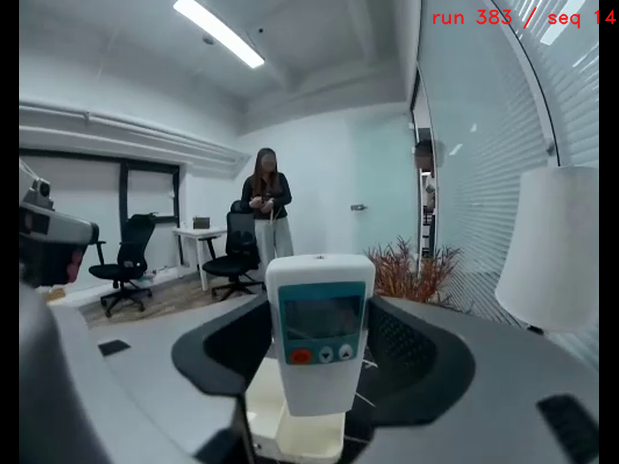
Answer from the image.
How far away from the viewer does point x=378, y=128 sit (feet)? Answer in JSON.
{"estimate_ft": 6.8}
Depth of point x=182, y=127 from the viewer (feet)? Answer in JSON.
{"estimate_ft": 7.2}
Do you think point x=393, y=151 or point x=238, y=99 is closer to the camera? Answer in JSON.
{"estimate": "point x=393, y=151"}
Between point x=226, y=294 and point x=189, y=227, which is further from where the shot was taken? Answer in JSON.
{"estimate": "point x=189, y=227"}
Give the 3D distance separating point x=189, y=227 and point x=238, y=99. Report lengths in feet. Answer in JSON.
{"estimate_ft": 9.0}
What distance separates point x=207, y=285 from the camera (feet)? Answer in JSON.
{"estimate_ft": 7.6}
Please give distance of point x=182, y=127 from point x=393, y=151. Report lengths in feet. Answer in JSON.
{"estimate_ft": 10.7}
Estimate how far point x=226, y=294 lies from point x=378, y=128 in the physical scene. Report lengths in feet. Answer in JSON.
{"estimate_ft": 9.4}
